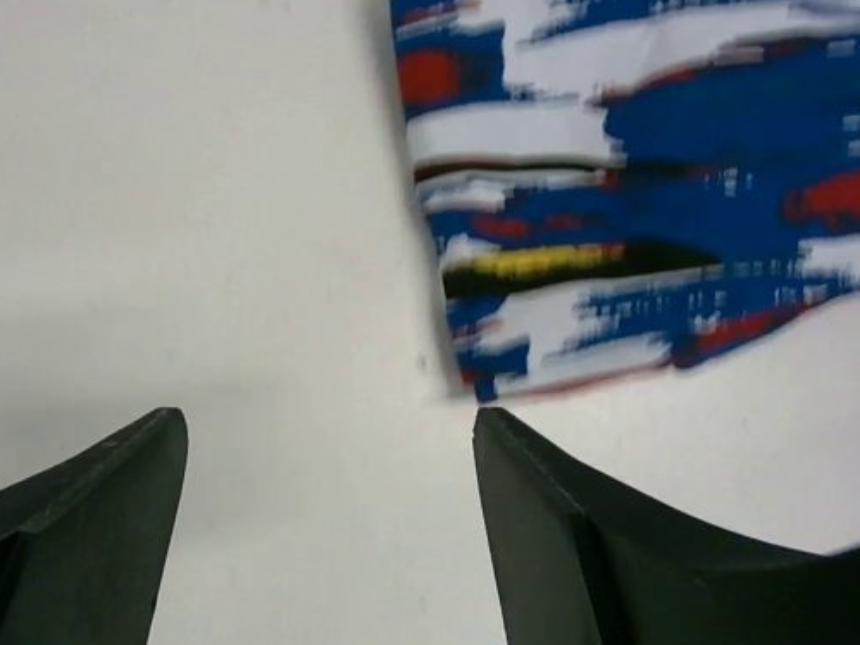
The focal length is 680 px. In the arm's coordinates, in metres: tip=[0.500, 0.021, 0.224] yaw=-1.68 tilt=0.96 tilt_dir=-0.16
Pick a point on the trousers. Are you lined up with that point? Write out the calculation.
Trousers: at (643, 149)
Where the gripper would land, going straight down: (309, 401)
Error right in the picture ≈ 0.173 m
Error up in the picture ≈ 0.130 m
Picture right, in the arm's axes = (cos(yaw), sin(yaw)) = (cos(-1.68), sin(-1.68)) = (-0.109, -0.994)
Picture up, in the arm's axes = (-sin(yaw), cos(yaw)) = (0.994, -0.109)
Move = error right · picture right + error up · picture up = 0.173 · (-0.109, -0.994) + 0.130 · (0.994, -0.109) = (0.110, -0.186) m
Target = tip + move = (0.500, 0.021) + (0.110, -0.186) = (0.610, -0.165) m
Distance to move = √(0.110² + (-0.186)²) = 0.216 m
Lined up (within 0.02 m)? 0.216 ≥ 0.02, so no
